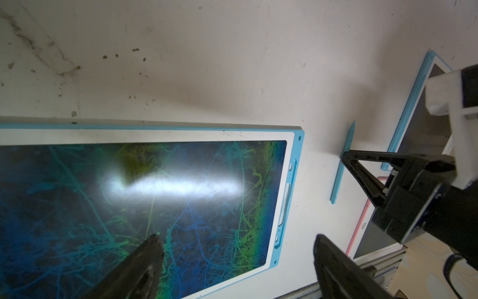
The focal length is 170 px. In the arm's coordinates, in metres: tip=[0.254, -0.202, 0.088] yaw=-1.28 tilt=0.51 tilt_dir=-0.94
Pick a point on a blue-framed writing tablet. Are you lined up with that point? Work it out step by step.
Blue-framed writing tablet: at (181, 181)
Where the gripper would land: (201, 184)
Error right in the image ≈ -0.018 m
Error up in the image ≈ 0.007 m
Image right, in the arm's axes = (cos(yaw), sin(yaw)) = (cos(-1.28), sin(-1.28)) = (0.287, -0.958)
Image up, in the arm's axes = (-sin(yaw), cos(yaw)) = (0.958, 0.287)
Move = error right × image right + error up × image up = -0.018 × (0.287, -0.958) + 0.007 × (0.958, 0.287) = (0.002, 0.019) m
Target = tip + move = (0.254, -0.202) + (0.002, 0.019) = (0.256, -0.183) m
Length of the move = √(0.002² + 0.019²) = 0.019 m
Lined up (within 0.02 m)? 0.019 < 0.02, so yes
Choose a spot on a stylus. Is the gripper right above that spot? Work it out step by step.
Stylus: at (342, 166)
Where the gripper would land: (201, 184)
Error right in the image ≈ 0.205 m
Error up in the image ≈ -0.021 m, after correcting for the viewing angle (in raw pixels, the point is above the landing spot)
Image right, in the arm's axes = (cos(yaw), sin(yaw)) = (cos(-1.28), sin(-1.28)) = (0.287, -0.958)
Image up, in the arm's axes = (-sin(yaw), cos(yaw)) = (0.958, 0.287)
Move = error right × image right + error up × image up = 0.205 × (0.287, -0.958) + (-0.021) × (0.958, 0.287) = (0.039, -0.202) m
Target = tip + move = (0.254, -0.202) + (0.039, -0.202) = (0.293, -0.404) m
Length of the move = √(0.039² + (-0.202)²) = 0.206 m
Lined up (within 0.02 m)? 0.206 ≥ 0.02, so no
